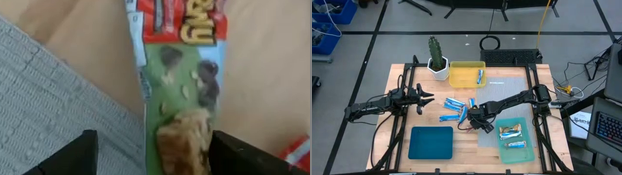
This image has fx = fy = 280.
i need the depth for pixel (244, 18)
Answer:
Its depth is about 11.9 centimeters.
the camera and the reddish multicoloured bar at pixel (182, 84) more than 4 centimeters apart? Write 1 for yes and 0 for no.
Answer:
1
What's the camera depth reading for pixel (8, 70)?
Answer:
I'd estimate 10.7 centimeters.
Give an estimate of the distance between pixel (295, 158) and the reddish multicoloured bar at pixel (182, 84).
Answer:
Around 5.8 centimeters.
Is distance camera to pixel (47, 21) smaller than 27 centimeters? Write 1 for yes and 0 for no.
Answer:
1
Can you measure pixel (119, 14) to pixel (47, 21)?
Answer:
About 2.9 centimeters apart.
